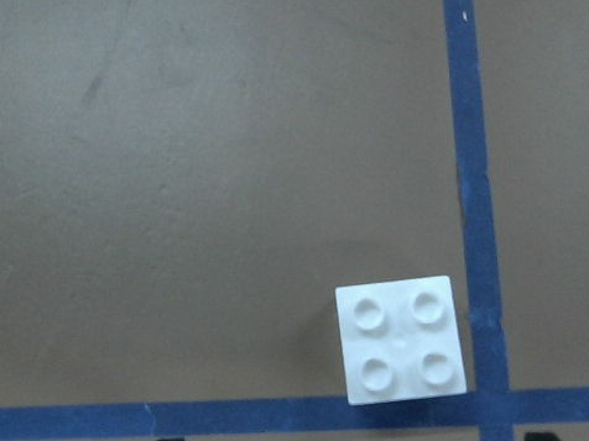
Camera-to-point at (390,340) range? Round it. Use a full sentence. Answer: Measured from the camera, the point at (390,340) is 15 centimetres away.
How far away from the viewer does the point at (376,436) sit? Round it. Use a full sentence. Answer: In camera coordinates, the point at (376,436) has a depth of 17 centimetres.
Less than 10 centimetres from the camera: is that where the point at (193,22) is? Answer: Nope
